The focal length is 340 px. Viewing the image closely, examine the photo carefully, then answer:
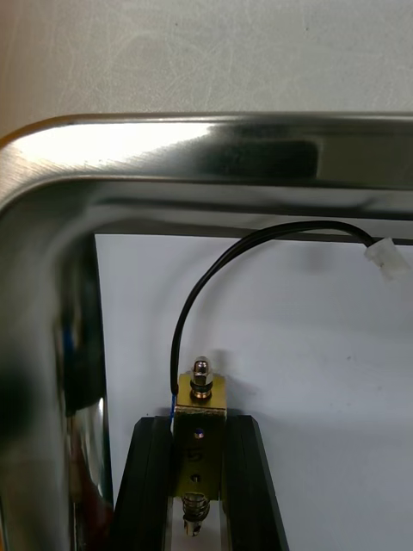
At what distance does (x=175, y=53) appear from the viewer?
0.083 m

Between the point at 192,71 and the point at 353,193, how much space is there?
0.051 meters

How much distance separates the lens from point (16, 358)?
8.0 centimetres

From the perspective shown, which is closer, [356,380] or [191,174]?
[191,174]

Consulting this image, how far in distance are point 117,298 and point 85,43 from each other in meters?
0.068

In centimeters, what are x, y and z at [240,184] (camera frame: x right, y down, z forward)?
(0.8, -1.5, 6.2)

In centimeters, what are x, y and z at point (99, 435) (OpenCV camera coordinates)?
(-3.2, 5.4, 10.8)

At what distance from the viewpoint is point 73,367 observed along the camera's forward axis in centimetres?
9.7

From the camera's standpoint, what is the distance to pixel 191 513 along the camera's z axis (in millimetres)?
99

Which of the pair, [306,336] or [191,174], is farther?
[306,336]

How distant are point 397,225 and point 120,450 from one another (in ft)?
0.346

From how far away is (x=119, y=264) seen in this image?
0.313ft

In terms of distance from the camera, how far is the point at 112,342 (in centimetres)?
10.2

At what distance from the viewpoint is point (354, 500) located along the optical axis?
0.338ft

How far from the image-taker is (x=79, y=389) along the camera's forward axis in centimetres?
10.0

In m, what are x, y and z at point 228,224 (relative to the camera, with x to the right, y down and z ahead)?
(0.008, -0.011, 0.088)

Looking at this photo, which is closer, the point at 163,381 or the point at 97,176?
the point at 97,176

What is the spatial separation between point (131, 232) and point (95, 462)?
76 mm

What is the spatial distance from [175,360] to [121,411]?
27 millimetres

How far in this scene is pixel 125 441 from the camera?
4.30 inches
